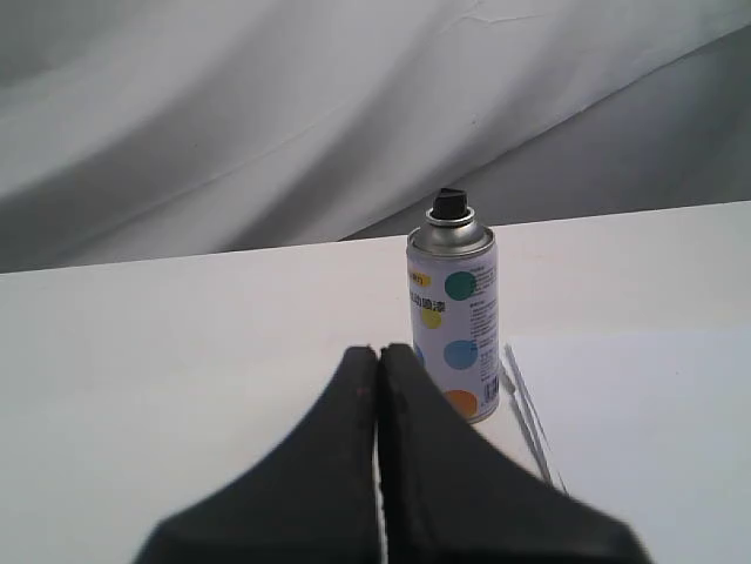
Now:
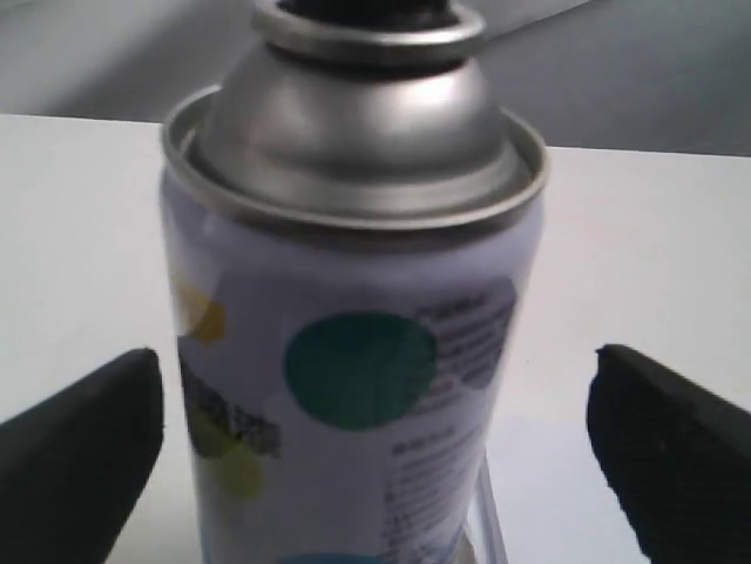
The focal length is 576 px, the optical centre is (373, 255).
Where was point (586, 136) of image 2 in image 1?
[581, 204]
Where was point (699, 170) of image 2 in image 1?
[634, 219]
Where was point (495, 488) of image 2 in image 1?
[517, 362]
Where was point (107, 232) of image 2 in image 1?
[317, 300]
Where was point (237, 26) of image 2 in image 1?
[333, 176]
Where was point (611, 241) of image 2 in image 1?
[576, 266]
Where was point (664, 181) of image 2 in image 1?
[611, 229]
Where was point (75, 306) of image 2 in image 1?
[321, 330]
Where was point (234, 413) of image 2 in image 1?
[433, 302]
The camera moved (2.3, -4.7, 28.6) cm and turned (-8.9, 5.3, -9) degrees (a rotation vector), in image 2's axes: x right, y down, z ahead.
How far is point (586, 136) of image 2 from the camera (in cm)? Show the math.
Match in image 1: (581, 204)
Lens distortion: small
Corrected for the turn = (581, 204) rotated by (8.9, -5.3, 9) degrees = (539, 144)
Shift in x = 539 − 586 = -47 px
Pixels from centre = 539 − 373 = 166 px
Depth = (focal length × move right − pixels from centre × move ahead) ÷ shift = (576 × 2.3 − 166 × 28.6) ÷ (-47) = (1324.8 − 4747.6) ÷ (-47) = -3422.8 ÷ (-47) = 72.8 cm
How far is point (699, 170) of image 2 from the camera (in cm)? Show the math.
Match in image 1: (634, 219)
Lens distortion: small
Corrected for the turn = (634, 219) rotated by (8.9, -5.3, 9) degrees = (585, 168)
Shift in x = 585 − 699 = -114 px
Pixels from centre = 585 − 373 = 212 px
Depth = (focal length × move right − pixels from centre × move ahead) ÷ shift = (576 × 2.3 − 212 × 28.6) ÷ (-114) = (1324.8 − 6063.2) ÷ (-114) = -4738.4 ÷ (-114) = 41.6 cm
